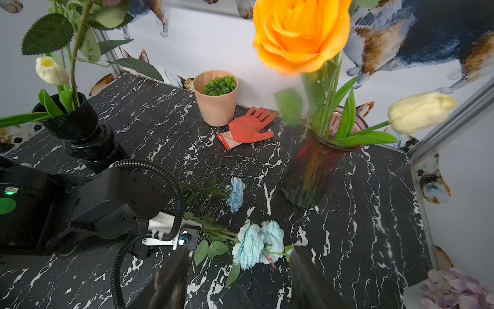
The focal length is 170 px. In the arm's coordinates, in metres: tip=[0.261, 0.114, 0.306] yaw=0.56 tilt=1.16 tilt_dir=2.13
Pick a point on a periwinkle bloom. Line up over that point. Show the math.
Periwinkle bloom: pixel (237, 194)
Where the gripper would land: (240, 294)
Gap right in the picture ≈ -0.009 m
Gap up in the picture ≈ 0.167 m
Picture right, in the arm's axes = (cos(yaw), sin(yaw)) = (cos(0.56), sin(0.56)) = (0.847, 0.531)
Picture up, in the arm's axes = (-sin(yaw), cos(yaw)) = (-0.531, 0.847)
Move = gap right × picture right + gap up × picture up = -0.009 × (0.847, 0.531) + 0.167 × (-0.531, 0.847) = (-0.096, 0.137) m
New position = tip + move = (0.261, 0.114) + (-0.096, 0.137) = (0.165, 0.251) m
Distance to move = √((-0.096)² + 0.137²) = 0.167 m
Lined up before the move (within 0.02 m)? 0.167 ≥ 0.02, so no
